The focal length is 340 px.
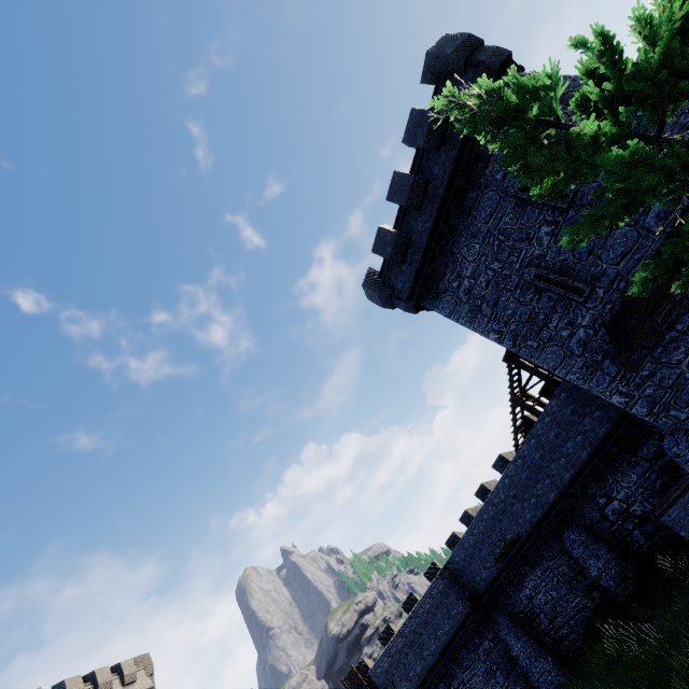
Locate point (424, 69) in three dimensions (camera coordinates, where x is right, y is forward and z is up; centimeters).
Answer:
(342, 1469, 1173)

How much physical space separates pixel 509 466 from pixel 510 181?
14.5m

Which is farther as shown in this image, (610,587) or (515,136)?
(610,587)

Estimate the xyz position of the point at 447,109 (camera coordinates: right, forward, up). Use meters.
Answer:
(2.17, 7.28, 4.97)

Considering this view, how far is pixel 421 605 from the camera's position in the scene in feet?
75.0

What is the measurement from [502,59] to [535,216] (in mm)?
5925

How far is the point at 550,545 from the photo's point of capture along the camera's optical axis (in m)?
18.7

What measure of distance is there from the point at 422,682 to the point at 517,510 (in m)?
12.5

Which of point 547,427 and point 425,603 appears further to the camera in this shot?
point 425,603

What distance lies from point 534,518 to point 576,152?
19.5 m

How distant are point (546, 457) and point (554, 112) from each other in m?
16.6

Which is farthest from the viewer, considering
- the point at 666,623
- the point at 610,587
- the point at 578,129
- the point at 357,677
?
the point at 357,677

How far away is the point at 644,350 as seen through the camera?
467 inches

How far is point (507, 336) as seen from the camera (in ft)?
48.9

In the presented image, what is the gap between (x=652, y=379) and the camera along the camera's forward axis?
1184 cm

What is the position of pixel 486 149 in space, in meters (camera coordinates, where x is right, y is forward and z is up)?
(5.82, 14.16, 8.03)

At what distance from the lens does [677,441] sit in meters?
11.6

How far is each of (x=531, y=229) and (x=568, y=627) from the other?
21274 millimetres

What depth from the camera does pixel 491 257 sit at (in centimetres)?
1478

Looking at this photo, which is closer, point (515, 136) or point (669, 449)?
point (515, 136)

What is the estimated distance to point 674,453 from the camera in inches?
459

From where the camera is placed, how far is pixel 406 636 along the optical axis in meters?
22.3

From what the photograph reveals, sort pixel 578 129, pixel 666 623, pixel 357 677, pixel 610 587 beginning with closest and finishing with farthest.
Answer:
pixel 578 129 < pixel 666 623 < pixel 610 587 < pixel 357 677
